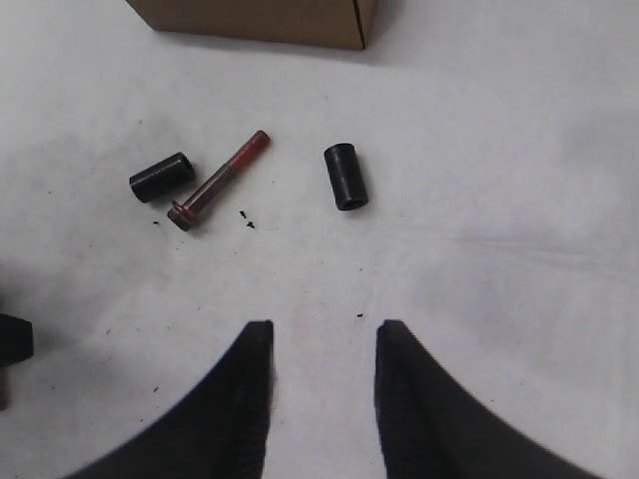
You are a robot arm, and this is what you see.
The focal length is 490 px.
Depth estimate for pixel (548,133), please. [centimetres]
26.4 centimetres

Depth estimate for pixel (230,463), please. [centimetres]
7.0 centimetres

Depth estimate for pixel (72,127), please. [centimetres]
31.9 centimetres

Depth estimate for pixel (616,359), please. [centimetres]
23.1 centimetres

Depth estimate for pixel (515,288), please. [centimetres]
24.7 centimetres

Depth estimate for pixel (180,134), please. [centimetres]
30.3 centimetres

